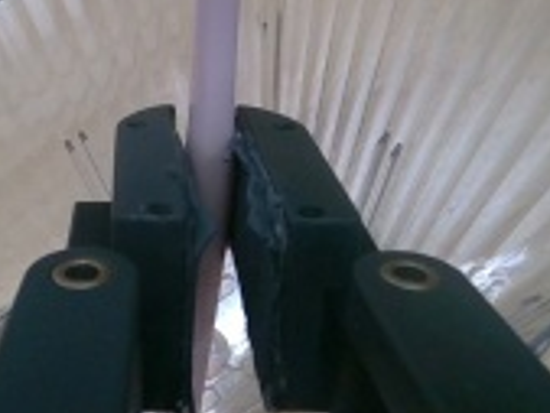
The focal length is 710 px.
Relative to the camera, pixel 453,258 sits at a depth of 18.9 centimetres.
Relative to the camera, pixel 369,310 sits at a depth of 7.3 centimetres.
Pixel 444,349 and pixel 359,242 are 1.9 centimetres apart.
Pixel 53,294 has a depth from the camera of 6.8 centimetres.
